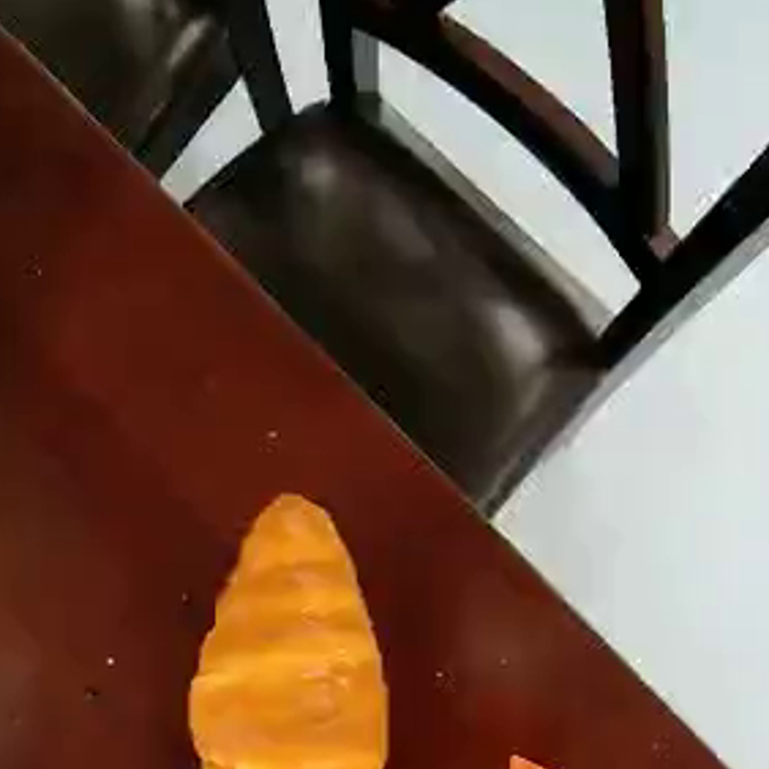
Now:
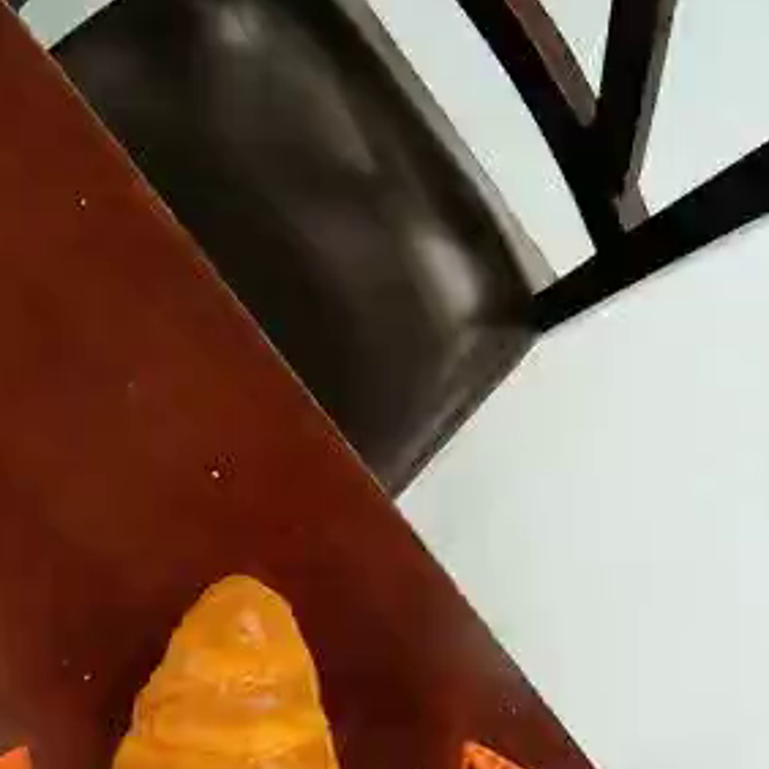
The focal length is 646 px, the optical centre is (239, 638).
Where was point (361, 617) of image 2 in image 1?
[393, 533]
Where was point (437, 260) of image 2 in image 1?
[499, 318]
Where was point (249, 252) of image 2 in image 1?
[335, 336]
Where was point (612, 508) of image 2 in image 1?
[746, 549]
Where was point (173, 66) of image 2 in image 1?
[267, 208]
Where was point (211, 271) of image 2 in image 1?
[265, 298]
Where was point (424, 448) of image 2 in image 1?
[509, 475]
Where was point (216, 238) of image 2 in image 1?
[308, 329]
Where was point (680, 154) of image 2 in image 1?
hidden
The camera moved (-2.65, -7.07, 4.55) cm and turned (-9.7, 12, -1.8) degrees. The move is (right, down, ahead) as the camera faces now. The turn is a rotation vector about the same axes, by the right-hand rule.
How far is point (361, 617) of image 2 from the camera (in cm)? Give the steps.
In image 1: (393, 533)
Lens distortion: small
Corrected for the turn = (393, 533) rotated by (9.7, -12, 1.8) degrees = (263, 424)
Parallax in y = 424 - 617 = -193 px
Pixels from centre = 424 - 638 = -214 px
Depth = (focal length * move down - pixels from centre * move ahead) / parallax = (646 * (-7.07) - (-214) * 4.55) / (-193) = (-4567.22 - (-973.7)) / (-193) = -3593.52 / (-193) = 18.6 cm
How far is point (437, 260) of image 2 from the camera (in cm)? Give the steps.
In image 1: (499, 318)
Lens distortion: small
Corrected for the turn = (499, 318) rotated by (9.7, -12, 1.8) degrees = (382, 202)
Parallax in y = 202 - 260 = -58 px
Pixels from centre = 202 - 638 = -436 px
Depth = (focal length * move down - pixels from centre * move ahead) / parallax = (646 * (-7.07) - (-436) * 4.55) / (-58) = (-4567.22 - (-1983.8)) / (-58) = -2583.42 / (-58) = 44.5 cm
